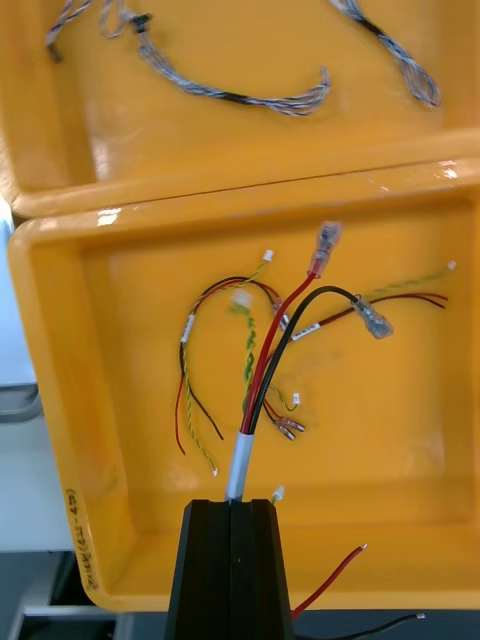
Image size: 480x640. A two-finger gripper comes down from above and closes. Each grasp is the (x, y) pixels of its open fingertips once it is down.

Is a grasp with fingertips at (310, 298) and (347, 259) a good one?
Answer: No

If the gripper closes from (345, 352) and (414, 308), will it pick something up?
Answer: Yes

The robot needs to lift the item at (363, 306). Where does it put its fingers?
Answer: [[346, 331], [385, 295]]

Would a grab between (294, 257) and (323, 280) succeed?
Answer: Yes

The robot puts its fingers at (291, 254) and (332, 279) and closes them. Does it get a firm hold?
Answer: Yes

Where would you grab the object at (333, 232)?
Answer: [[284, 263], [355, 249]]

